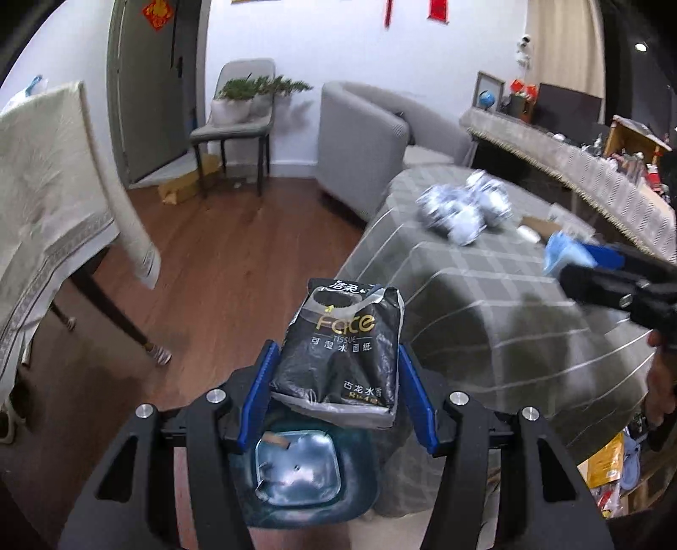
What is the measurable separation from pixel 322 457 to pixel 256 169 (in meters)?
1.676

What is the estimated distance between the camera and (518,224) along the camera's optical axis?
0.286 metres

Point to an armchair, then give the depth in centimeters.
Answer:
[368, 140], 90.1 centimeters

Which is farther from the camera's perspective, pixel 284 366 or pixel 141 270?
pixel 141 270

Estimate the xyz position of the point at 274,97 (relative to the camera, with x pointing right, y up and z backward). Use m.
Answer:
(-0.353, 1.044, -1.183)

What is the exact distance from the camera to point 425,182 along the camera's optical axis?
1.095 feet

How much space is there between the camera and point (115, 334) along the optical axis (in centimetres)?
64.1

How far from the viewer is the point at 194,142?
1022 millimetres

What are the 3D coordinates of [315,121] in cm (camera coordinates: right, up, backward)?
(-13.6, 101.0, -143.1)

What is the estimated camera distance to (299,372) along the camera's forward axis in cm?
10.2

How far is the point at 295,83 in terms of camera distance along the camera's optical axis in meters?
1.111

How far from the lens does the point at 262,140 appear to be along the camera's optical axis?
1.100 m

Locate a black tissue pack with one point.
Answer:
[341, 343]

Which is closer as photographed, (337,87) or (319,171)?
(337,87)

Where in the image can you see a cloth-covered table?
(47,191)

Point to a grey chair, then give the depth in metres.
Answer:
(237, 127), 1.044 metres

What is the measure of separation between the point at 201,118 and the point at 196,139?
524 millimetres

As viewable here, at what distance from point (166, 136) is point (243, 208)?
156.8cm

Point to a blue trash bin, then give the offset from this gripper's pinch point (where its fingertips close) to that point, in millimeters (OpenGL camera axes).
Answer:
[296,466], offset (-88, -382, -340)

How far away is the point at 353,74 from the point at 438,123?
0.604m

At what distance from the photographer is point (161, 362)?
599 mm

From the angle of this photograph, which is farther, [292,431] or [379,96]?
[379,96]
